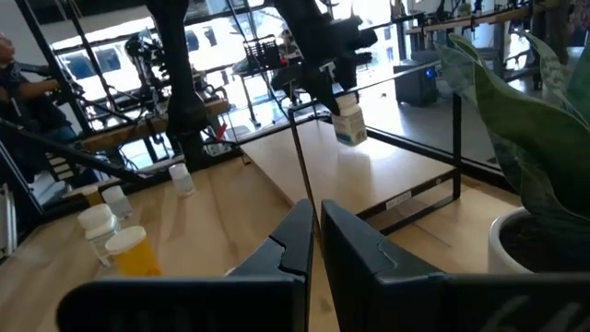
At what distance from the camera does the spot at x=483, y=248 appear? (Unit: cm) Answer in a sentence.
The camera sees the spot at x=483, y=248 at a depth of 29.4cm.
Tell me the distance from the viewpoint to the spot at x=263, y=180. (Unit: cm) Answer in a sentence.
The camera is separated from the spot at x=263, y=180 by 56.6cm.
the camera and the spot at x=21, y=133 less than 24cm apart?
No.
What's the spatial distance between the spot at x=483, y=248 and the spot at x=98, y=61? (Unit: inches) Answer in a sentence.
The spot at x=483, y=248 and the spot at x=98, y=61 are 134.9in apart.
